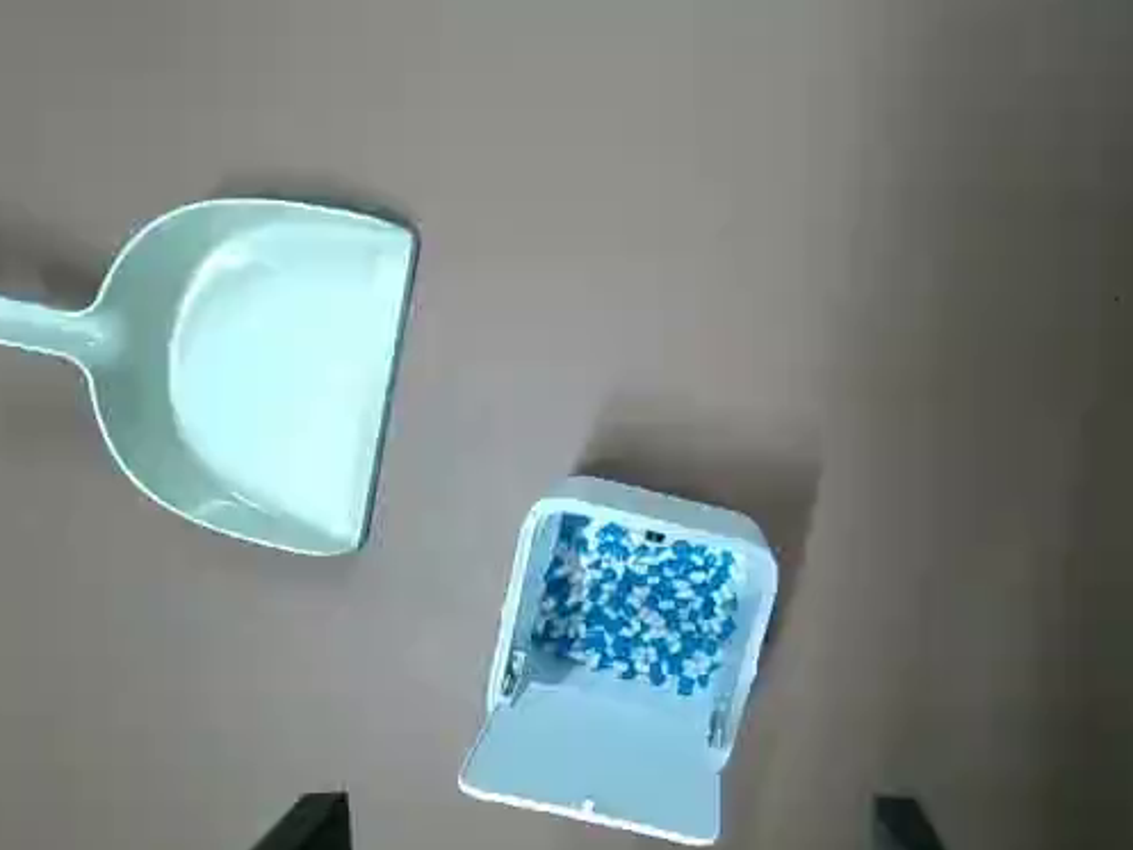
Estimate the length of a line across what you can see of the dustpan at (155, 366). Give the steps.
Physical size ≈ 19.2 cm
Endpoints: (135, 484), (184, 206)
Size in the image = √((184 − 135)² + (484 − 206)²) = 282 px
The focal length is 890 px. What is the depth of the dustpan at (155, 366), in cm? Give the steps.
Distance from the camera = focal length × physical size / size in the image = 890 × 19.2 / 282 = 60.6 cm
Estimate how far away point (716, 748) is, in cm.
54.1
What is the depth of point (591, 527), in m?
0.62
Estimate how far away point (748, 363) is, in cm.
60.4
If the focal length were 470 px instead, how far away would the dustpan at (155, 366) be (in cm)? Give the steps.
Distance from the camera = focal length × physical size / size in the image = 470 × 19.2 / 282 = 32.0 cm
